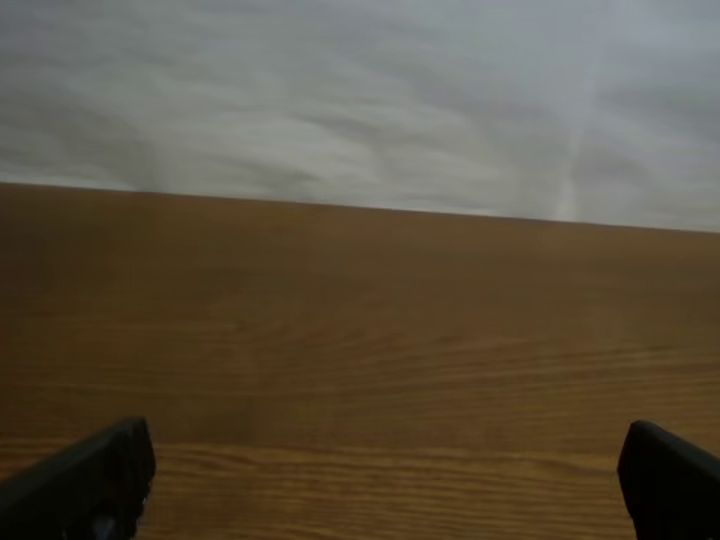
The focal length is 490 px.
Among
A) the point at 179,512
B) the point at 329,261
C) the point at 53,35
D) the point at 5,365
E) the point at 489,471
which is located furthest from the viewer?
the point at 53,35

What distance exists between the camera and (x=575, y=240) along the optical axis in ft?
1.98

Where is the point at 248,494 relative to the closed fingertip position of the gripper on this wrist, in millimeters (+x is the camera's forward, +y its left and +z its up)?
(188, 69, -95)

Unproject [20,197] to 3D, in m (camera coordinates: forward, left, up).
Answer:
(0.621, 0.423, 0.091)

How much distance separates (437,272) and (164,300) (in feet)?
0.88

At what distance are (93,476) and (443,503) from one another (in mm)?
243

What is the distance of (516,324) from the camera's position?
0.44 meters

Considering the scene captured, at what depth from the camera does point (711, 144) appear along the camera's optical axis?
23.32 inches

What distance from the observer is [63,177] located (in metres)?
0.65

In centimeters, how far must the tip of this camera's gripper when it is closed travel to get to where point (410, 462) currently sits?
22.9

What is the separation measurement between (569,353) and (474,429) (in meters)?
0.13

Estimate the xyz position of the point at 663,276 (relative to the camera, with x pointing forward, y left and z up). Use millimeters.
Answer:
(533, -344, -8)

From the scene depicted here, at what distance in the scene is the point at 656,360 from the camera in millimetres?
402

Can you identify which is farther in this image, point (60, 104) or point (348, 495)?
point (60, 104)

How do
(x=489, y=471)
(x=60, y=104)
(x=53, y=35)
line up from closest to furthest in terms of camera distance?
1. (x=489, y=471)
2. (x=53, y=35)
3. (x=60, y=104)

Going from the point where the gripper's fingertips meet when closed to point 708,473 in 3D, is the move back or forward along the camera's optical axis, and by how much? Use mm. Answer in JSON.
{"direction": "back", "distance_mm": 26}

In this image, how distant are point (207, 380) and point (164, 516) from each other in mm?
107

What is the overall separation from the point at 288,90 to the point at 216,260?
22.3 centimetres

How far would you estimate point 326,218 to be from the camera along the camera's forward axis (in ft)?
2.03

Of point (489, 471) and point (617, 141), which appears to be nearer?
point (489, 471)

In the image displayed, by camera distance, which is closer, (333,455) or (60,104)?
(333,455)

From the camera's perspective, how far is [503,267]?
53.2cm

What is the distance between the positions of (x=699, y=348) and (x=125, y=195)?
670mm

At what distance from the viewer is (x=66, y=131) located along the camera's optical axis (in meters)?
0.62

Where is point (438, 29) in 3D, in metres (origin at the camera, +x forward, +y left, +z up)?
(0.540, -0.089, 0.270)

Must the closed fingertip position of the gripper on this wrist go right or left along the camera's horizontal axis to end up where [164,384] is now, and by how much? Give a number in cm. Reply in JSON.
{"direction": "left", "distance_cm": 14.6}

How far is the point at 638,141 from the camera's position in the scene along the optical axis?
594 millimetres
